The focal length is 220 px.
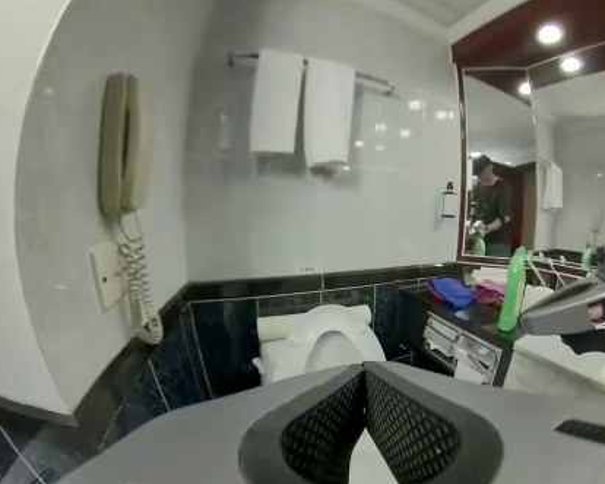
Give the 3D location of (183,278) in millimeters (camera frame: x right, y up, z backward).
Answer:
(-380, -110, -692)

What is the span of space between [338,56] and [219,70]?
44.4cm

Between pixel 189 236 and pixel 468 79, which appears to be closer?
pixel 189 236

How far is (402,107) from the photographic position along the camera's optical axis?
0.803 m

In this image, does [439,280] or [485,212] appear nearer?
[439,280]

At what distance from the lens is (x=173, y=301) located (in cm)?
58.3

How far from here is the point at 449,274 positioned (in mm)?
928

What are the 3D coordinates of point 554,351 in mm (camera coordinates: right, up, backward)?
(588, -269, -274)

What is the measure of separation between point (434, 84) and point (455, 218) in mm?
682

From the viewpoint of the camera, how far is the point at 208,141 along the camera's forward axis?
0.699 m

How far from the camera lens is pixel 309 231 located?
78.9cm

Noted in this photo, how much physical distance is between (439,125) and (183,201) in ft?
3.584

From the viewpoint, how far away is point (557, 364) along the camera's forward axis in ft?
0.792

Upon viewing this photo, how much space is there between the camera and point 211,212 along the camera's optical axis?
0.726m

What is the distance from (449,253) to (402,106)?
727mm

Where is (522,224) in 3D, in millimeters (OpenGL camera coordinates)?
(1096, 110, -771)

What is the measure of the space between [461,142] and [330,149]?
29.66 inches

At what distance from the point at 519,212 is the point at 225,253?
1349 millimetres

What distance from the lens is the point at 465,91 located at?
0.825 meters

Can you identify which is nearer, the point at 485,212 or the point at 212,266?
the point at 212,266

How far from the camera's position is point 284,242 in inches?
30.62
